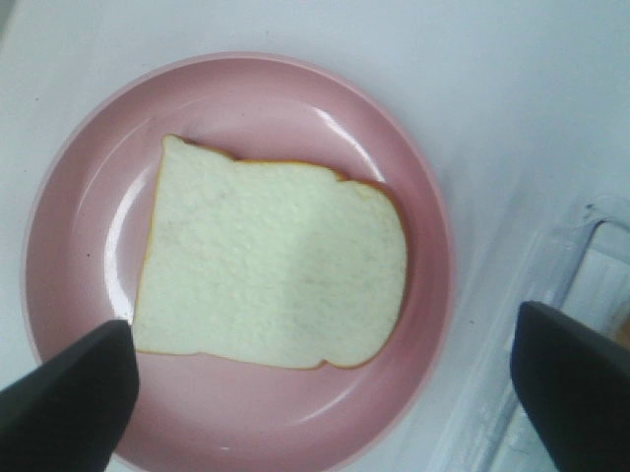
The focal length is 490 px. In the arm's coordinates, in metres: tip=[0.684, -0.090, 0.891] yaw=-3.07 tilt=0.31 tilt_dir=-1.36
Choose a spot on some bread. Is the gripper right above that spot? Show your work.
Bread: at (277, 260)
Going straight down, the gripper lands at: (320, 267)
Gap right in the image ≈ -0.022 m
Gap up in the image ≈ 0.003 m
Image right, in the arm's axes = (cos(yaw), sin(yaw)) = (cos(-3.07), sin(-3.07)) = (-0.997, -0.072)
Image up, in the arm's axes = (-sin(yaw), cos(yaw)) = (0.072, -0.997)
Move = gap right × image right + gap up × image up = -0.022 × (-0.997, -0.072) + 0.003 × (0.072, -0.997) = (0.022, -0.001) m
Goal = tip + move = (0.684, -0.090) + (0.022, -0.001) = (0.706, -0.091) m
Distance to move = √(0.022² + (-0.001)²) = 0.022 m
Lined up (within 0.02 m)? 0.022 ≥ 0.02, so no
